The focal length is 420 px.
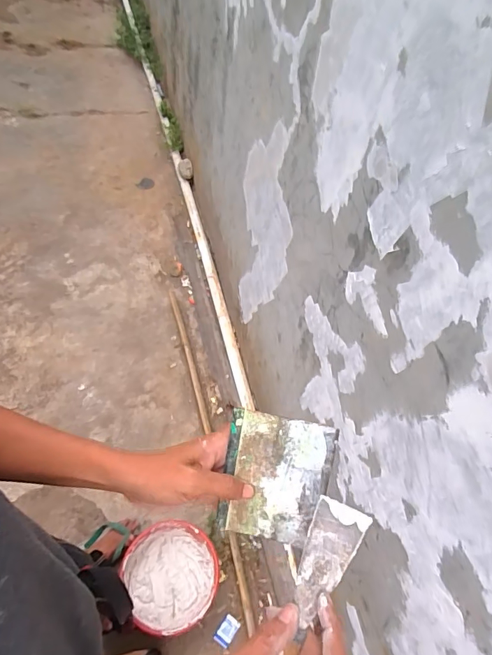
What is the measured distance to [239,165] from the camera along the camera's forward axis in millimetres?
1402

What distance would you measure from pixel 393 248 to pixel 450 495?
346 mm

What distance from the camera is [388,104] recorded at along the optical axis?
0.578 metres

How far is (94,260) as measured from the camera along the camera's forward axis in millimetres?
1895

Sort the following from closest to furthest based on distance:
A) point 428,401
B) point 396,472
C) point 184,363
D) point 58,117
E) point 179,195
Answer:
point 428,401
point 396,472
point 184,363
point 179,195
point 58,117

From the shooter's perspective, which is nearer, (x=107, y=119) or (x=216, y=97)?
(x=216, y=97)

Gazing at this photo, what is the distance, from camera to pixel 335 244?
783 millimetres

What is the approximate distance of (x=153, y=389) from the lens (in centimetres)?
153.2

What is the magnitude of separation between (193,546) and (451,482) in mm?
916

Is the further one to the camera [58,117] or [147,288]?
[58,117]

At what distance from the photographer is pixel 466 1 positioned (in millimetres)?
436

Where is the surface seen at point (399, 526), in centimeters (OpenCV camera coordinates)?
(25.1, 32.6, 69.3)

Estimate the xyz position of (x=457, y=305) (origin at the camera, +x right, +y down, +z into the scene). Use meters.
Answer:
(0.251, -0.026, 0.503)

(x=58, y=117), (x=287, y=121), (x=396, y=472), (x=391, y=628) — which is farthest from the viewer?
(x=58, y=117)

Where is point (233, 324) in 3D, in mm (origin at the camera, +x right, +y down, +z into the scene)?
(-50, -12, 1647)

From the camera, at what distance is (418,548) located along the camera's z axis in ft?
2.142

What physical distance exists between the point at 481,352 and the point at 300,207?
1.767 ft

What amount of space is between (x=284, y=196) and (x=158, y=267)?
103.1cm

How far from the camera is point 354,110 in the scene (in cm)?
65.5

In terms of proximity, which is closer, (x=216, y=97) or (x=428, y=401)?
(x=428, y=401)

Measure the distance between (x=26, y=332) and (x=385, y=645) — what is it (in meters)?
1.513

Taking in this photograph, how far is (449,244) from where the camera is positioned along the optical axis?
19.90 inches

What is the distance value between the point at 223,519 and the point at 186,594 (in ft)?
3.244
